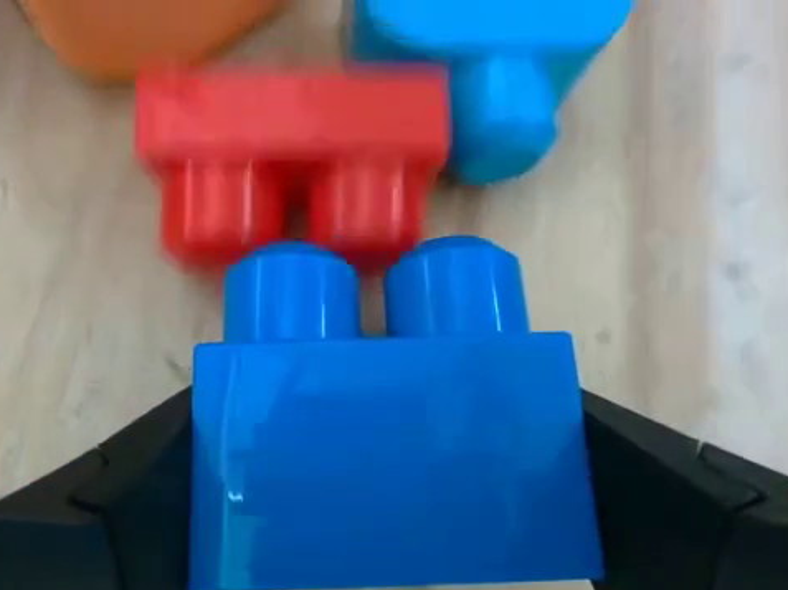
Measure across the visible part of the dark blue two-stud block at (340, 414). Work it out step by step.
Actual size ≈ 6.3 cm
Opposite edges: (194, 420), (580, 406)
Apparent size = √((580 − 194)² + (420 − 406)²) = 386 px
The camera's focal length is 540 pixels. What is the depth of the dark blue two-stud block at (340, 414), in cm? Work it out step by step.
Distance = focal length × actual size / apparent size = 540 × 6.3 / 386 = 8.8 cm
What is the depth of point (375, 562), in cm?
8.1
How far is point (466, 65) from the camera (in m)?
0.118
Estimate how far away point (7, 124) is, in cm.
14.3
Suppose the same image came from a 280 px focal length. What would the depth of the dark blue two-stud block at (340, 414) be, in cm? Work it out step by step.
Distance = focal length × actual size / apparent size = 280 × 6.3 / 386 = 4.6 cm
